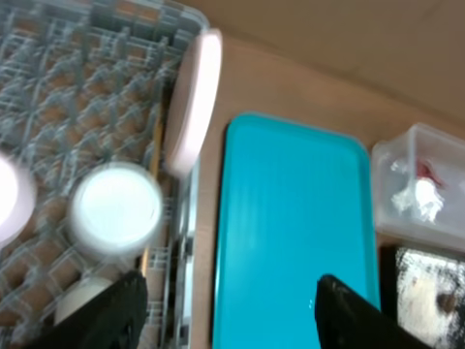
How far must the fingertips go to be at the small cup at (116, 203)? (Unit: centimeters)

Around 29.3 cm, I'd say.

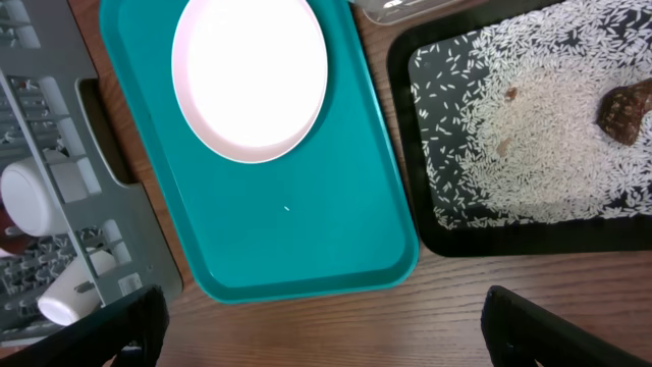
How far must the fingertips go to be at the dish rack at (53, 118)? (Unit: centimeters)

Around 44.5 cm, I'd say.

